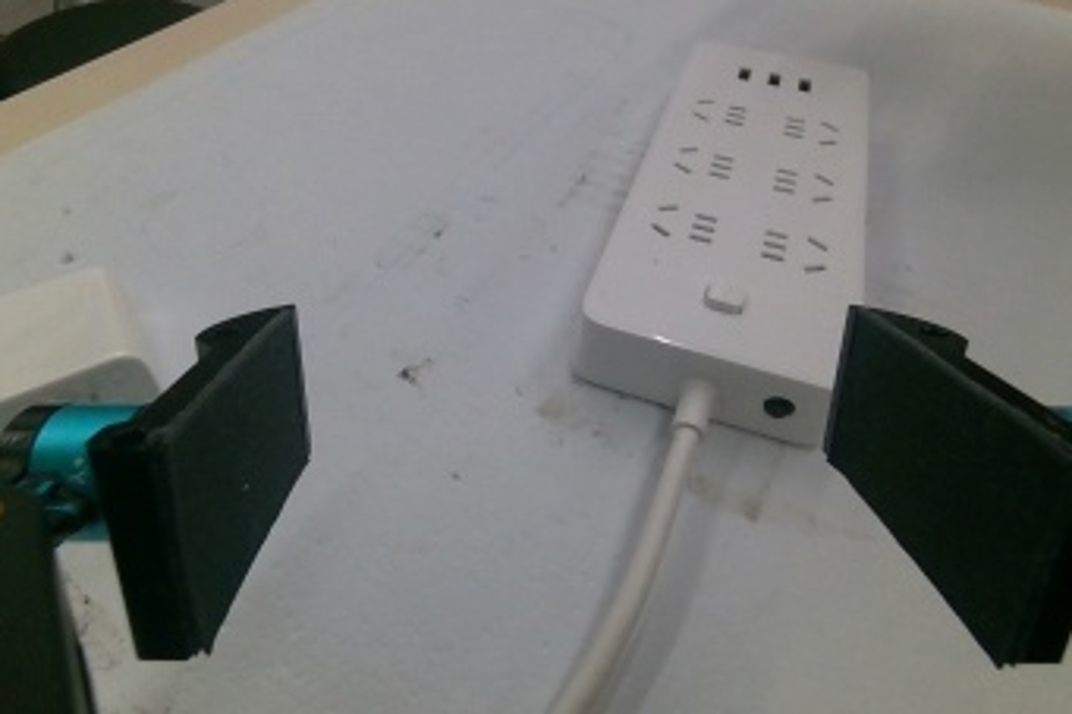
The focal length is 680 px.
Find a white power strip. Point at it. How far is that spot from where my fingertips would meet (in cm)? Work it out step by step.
Where the fingertips would meet: pixel (568, 375), depth ≈ 11.2 cm
White power strip: pixel (724, 287), depth ≈ 22.5 cm
Ahead = object depth − fingertip depth = 22.5 − 11.2 = 11.3 cm
Right of the fingertips ≈ 6.2 cm
Down from the fingertips ≈ -2.2 cm
Straight-line distance = √(ahead² + right² + down²) = √(11.3² + 6.2² + (-2.2)²) = 13.1 cm
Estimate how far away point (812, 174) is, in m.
0.286
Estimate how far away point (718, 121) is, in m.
0.318
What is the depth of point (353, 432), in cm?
21.5
